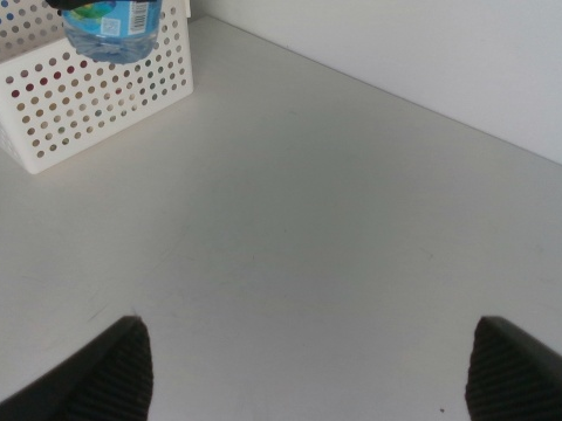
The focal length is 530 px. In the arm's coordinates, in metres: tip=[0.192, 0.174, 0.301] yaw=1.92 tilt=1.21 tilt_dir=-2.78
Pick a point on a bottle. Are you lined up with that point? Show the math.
Bottle: at (111, 29)
Going straight down, the gripper lands: below the picture
Offset right in the picture ≈ -0.117 m
Offset up in the picture ≈ 0.255 m
Picture right, in the arm's axes = (cos(yaw), sin(yaw)) = (cos(1.92), sin(1.92)) = (-0.342, 0.940)
Picture up, in the arm's axes = (-sin(yaw), cos(yaw)) = (-0.940, -0.342)
Move = offset right × picture right + offset up × picture up = -0.117 × (-0.342, 0.940) + 0.255 × (-0.940, -0.342) = (-0.200, -0.197) m
Goal = tip + move = (0.192, 0.174) + (-0.200, -0.197) = (-0.008, -0.023) m
Length of the move = √((-0.200)² + (-0.197)²) = 0.281 m
Lined up (within 0.02 m)? 0.281 ≥ 0.02, so no
